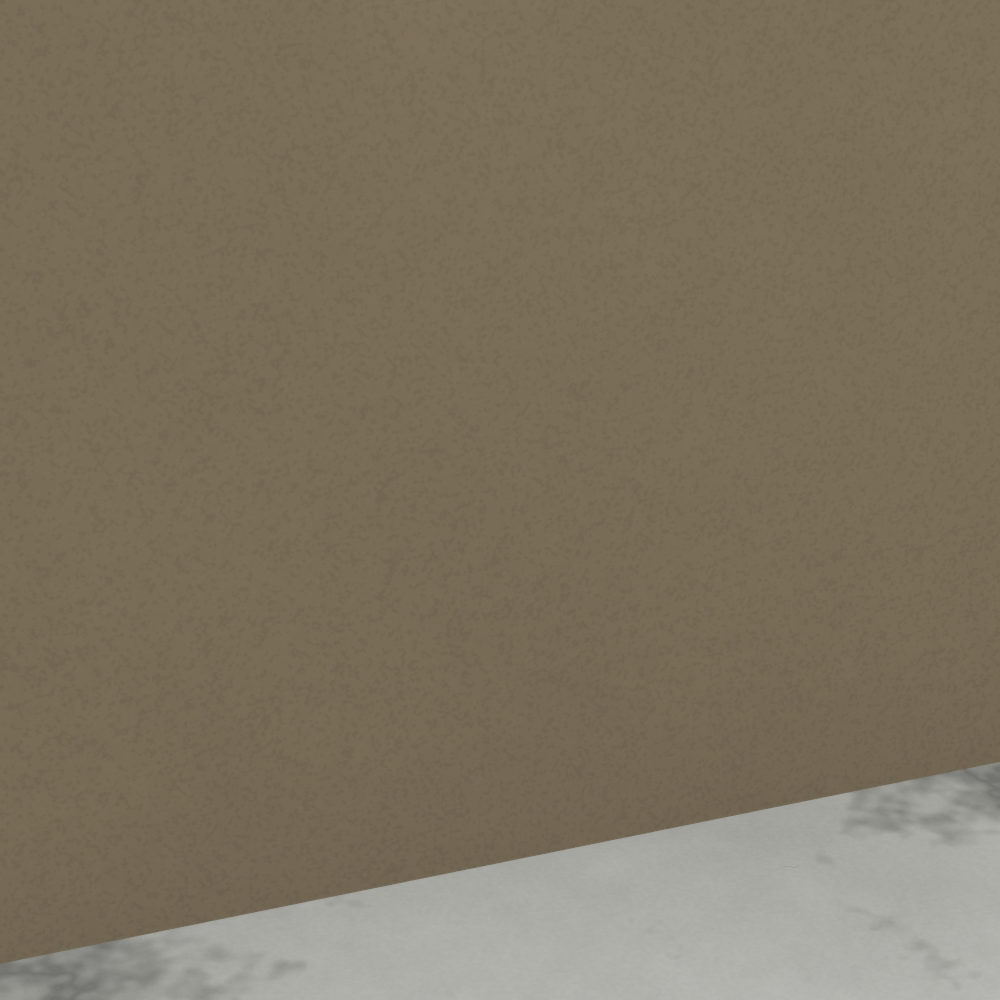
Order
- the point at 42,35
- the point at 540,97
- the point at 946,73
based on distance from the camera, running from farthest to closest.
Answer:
the point at 946,73 → the point at 540,97 → the point at 42,35

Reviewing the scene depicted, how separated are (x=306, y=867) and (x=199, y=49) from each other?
12.7 centimetres

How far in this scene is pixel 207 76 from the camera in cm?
29.9

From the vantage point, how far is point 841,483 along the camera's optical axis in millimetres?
361

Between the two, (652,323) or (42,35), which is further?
(652,323)

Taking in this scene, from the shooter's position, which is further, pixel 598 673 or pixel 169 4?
pixel 598 673

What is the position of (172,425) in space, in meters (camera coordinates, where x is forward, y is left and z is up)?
(0.315, 0.045, 0.010)

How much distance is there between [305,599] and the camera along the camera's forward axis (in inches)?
13.10

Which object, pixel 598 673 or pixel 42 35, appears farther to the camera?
pixel 598 673

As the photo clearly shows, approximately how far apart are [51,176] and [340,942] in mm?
123

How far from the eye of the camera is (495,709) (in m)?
0.35

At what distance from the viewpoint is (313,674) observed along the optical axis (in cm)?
33.8

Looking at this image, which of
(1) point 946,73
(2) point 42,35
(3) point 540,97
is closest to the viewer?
(2) point 42,35

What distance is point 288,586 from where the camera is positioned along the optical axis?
1.086 ft

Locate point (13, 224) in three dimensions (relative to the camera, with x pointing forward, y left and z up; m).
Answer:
(0.297, 0.064, 0.036)

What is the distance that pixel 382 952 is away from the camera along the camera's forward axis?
0.34 metres

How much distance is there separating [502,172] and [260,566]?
0.217ft

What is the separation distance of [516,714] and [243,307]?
0.08m

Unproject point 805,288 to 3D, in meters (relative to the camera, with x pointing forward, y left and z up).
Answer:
(0.346, -0.046, 0.032)

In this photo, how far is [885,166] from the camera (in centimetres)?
34.3

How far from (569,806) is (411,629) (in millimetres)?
45

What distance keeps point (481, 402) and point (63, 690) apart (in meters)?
0.07

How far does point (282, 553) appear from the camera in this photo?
32.9cm
